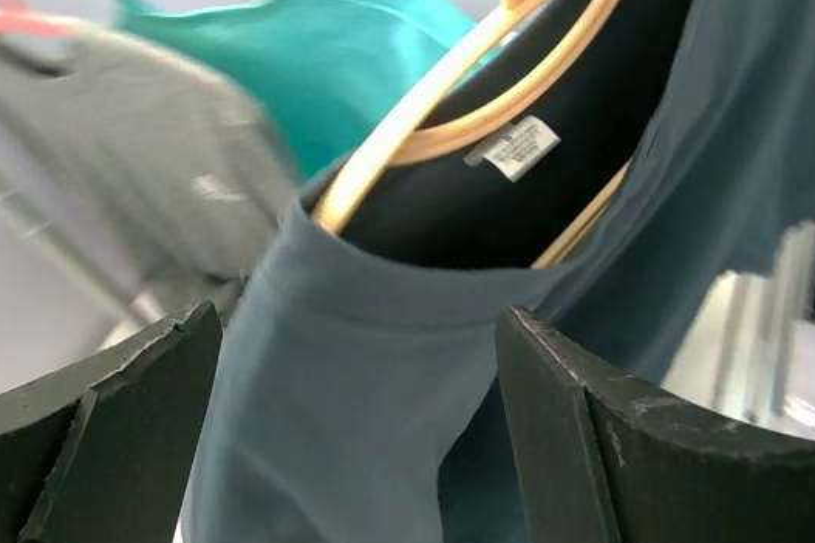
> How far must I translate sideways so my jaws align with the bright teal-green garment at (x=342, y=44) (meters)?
0.023m to the left
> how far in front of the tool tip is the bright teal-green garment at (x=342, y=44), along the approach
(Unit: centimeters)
32.8cm
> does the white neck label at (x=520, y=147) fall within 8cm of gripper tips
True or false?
False
